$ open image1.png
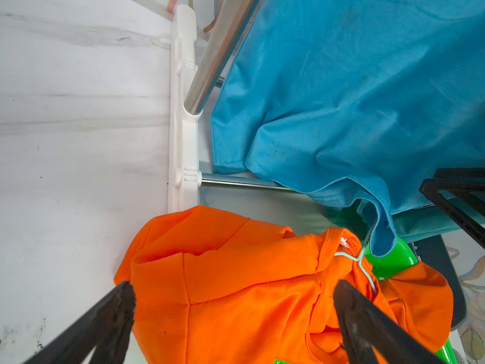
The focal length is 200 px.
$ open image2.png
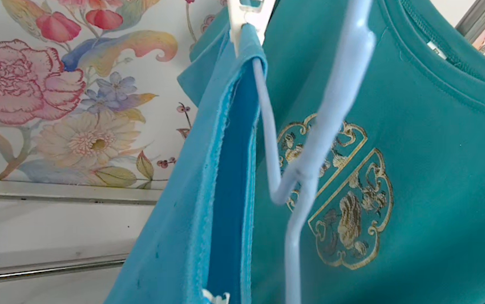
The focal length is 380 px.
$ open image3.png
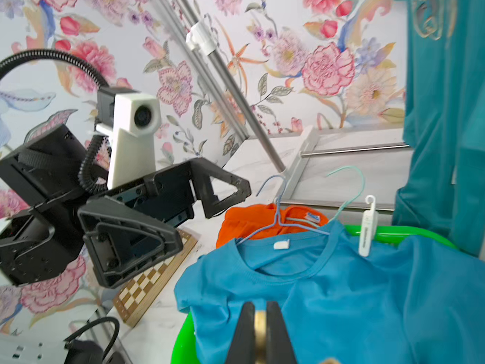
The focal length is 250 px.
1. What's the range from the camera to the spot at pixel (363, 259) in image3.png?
Maybe 32 centimeters.
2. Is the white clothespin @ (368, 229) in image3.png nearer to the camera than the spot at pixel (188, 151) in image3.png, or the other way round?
The white clothespin @ (368, 229) in image3.png is nearer.
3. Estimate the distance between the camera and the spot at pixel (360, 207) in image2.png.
It's roughly 35 centimeters from the lens.
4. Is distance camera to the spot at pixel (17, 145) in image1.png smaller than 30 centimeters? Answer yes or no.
yes
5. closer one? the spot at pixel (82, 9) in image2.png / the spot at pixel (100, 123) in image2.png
The spot at pixel (82, 9) in image2.png is closest.
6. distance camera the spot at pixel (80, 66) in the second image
The spot at pixel (80, 66) in the second image sits about 52 centimeters away.
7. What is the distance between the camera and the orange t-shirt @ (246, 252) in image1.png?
It's roughly 16 centimeters from the lens.
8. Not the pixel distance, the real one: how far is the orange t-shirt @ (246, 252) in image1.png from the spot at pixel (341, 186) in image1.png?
It comes to 17 centimeters.
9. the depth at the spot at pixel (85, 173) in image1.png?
Somewhere near 21 centimeters.
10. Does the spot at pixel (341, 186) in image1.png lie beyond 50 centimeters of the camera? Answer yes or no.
no
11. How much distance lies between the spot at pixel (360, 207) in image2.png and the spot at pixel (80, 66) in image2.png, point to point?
Approximately 39 centimeters.
